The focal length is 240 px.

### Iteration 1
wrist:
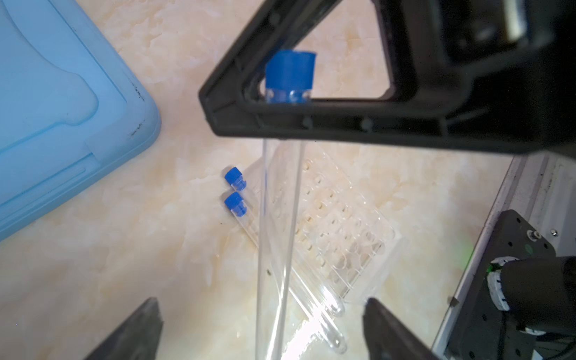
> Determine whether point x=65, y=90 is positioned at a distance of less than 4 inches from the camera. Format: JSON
{"answer": false}
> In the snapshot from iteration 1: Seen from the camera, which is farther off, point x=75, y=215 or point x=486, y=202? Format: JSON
{"answer": "point x=486, y=202"}
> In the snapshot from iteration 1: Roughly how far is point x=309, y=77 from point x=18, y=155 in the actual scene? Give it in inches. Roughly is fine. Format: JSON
{"answer_in": 10}

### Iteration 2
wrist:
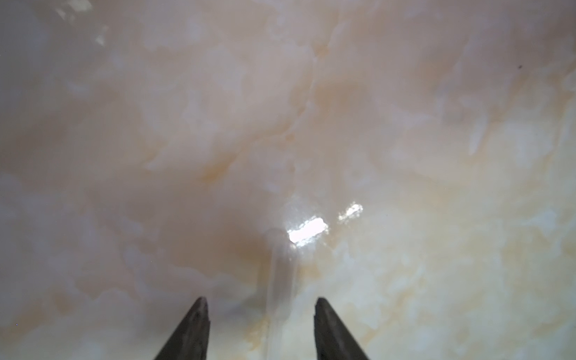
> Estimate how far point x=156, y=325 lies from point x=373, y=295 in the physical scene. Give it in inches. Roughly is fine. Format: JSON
{"answer_in": 4}
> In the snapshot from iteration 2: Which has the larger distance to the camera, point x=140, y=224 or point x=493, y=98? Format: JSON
{"answer": "point x=493, y=98"}
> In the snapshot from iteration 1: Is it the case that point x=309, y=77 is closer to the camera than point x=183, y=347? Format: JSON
{"answer": true}
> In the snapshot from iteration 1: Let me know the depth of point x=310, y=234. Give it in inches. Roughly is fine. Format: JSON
{"answer_in": 10}
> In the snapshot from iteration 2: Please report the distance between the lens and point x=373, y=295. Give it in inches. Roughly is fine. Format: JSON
{"answer_in": 5}
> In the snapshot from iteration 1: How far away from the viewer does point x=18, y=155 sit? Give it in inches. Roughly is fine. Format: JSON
{"answer_in": 7}
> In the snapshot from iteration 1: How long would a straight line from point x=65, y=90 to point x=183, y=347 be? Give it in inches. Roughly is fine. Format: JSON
{"answer_in": 9}
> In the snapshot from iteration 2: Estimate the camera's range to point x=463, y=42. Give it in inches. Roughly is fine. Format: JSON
{"answer_in": 4}
